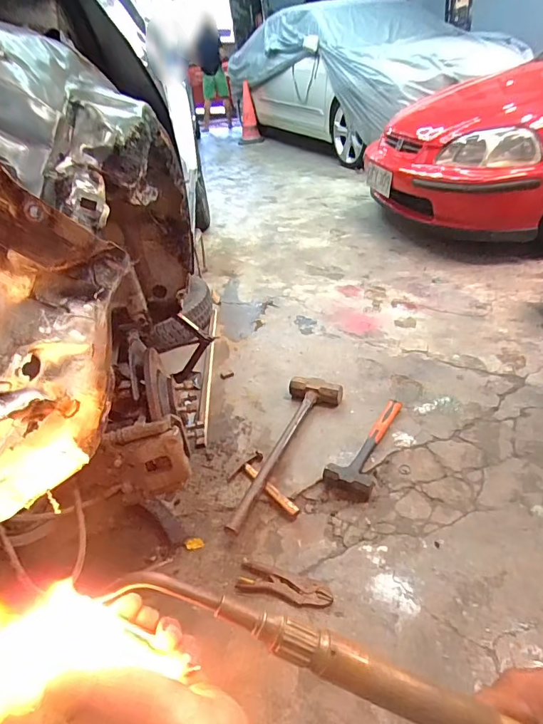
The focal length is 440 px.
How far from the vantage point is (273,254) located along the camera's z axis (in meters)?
2.43

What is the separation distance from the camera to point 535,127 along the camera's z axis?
2181mm

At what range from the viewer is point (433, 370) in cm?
151.2

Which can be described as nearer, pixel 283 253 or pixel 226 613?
pixel 226 613

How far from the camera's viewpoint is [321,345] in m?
1.70

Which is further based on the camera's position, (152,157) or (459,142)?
(459,142)

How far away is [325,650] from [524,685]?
0.532 ft

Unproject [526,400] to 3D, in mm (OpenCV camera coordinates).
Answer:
(778, 118, 1351)

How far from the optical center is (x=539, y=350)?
1569 millimetres

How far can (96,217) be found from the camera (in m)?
0.43

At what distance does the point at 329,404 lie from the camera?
55.01 inches

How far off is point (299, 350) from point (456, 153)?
1.43 m

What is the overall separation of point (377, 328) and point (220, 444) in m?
0.84

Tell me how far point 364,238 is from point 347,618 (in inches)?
83.25

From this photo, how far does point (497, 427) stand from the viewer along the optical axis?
1.26 meters

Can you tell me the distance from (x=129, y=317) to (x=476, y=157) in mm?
1930

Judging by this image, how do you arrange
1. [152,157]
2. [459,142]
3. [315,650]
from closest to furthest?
[315,650] < [152,157] < [459,142]

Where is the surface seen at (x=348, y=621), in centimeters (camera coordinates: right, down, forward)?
(14.5, 49.2, 84.2)

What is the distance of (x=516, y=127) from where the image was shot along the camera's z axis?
2.19 metres

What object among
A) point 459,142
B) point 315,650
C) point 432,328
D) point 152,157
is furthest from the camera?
point 459,142

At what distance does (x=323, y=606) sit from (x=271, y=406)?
665 mm

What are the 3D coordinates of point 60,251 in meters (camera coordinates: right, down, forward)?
(-0.166, -0.087, 0.349)
